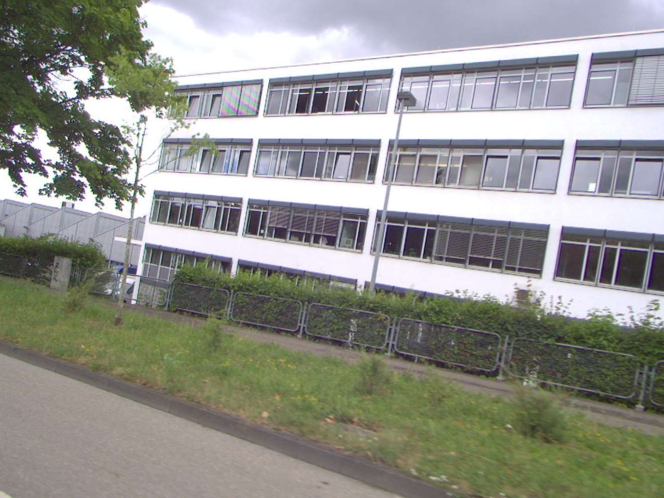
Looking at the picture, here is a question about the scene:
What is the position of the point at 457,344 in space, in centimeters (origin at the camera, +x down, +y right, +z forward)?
(203, 273, 1069)

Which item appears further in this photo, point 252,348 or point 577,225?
point 577,225

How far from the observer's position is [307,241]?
97.5 feet

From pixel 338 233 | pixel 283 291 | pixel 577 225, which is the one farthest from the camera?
pixel 338 233

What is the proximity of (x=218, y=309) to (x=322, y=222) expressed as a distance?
20.0m

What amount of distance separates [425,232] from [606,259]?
9.62 m

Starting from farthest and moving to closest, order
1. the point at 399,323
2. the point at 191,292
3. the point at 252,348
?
the point at 191,292 → the point at 399,323 → the point at 252,348

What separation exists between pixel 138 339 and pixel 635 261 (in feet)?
82.7

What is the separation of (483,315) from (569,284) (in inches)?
496

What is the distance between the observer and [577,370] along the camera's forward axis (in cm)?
951

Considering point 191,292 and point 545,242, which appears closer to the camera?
point 191,292

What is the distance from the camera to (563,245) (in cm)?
2171

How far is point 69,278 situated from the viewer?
57.9 ft

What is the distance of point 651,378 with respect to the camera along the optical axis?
29.3ft

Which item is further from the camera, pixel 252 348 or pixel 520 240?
pixel 520 240

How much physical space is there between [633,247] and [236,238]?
70.3 ft

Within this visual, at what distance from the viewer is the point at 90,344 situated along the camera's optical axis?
7.13 m

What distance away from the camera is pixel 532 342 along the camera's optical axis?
9.96 m

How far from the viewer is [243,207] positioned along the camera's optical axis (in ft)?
102

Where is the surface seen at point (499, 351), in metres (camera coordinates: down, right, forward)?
(2.07, 3.50, 10.21)

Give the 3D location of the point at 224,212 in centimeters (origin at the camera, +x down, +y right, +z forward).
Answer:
(-227, -703, 3216)

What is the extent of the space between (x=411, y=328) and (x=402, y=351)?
1.81 feet

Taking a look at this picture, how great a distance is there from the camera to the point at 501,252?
28341mm
